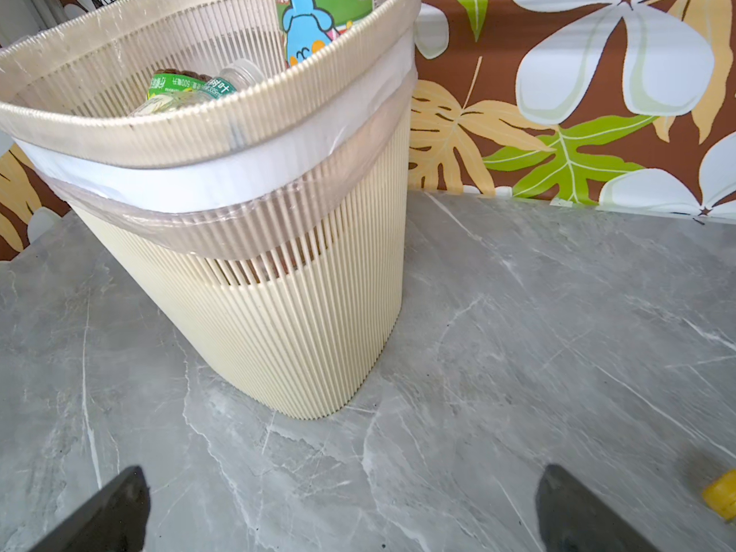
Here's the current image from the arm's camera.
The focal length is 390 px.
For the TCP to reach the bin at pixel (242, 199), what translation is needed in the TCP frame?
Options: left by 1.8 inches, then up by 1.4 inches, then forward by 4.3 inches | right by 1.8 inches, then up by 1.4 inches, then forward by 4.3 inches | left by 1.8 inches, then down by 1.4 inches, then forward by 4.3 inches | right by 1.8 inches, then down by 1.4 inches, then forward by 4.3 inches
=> left by 1.8 inches, then up by 1.4 inches, then forward by 4.3 inches
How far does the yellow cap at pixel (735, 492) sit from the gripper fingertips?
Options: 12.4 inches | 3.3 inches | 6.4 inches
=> 12.4 inches
